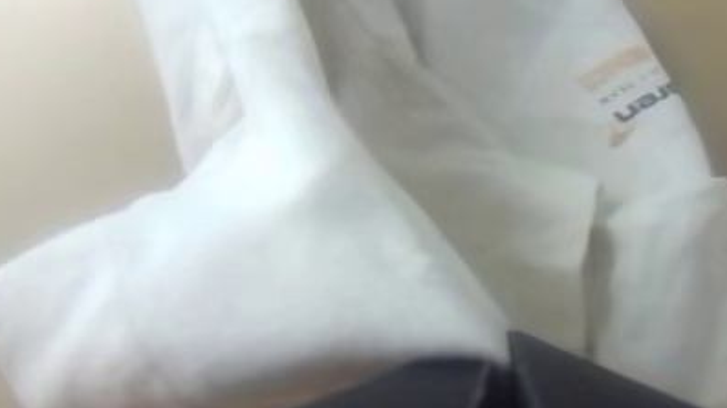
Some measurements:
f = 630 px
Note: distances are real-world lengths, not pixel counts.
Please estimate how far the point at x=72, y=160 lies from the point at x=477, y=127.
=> Around 0.204 metres, point to point.
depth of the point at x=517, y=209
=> That's 0.221 metres.
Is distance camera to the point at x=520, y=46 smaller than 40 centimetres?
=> yes
